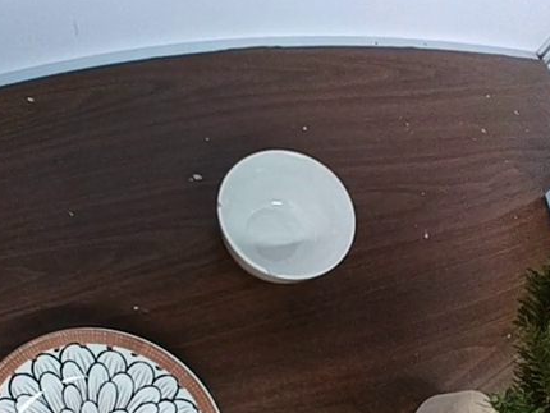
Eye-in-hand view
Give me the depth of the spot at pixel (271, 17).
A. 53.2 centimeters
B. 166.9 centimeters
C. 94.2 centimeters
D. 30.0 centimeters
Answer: A
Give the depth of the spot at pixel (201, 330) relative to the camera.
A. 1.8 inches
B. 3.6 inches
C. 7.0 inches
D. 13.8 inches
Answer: D
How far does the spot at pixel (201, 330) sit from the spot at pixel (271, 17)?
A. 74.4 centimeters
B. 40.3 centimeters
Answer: B
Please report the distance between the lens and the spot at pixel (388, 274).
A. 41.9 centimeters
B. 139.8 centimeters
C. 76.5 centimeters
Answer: A
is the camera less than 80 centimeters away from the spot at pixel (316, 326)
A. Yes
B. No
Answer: A
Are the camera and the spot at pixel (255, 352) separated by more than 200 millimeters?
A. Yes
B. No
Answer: A
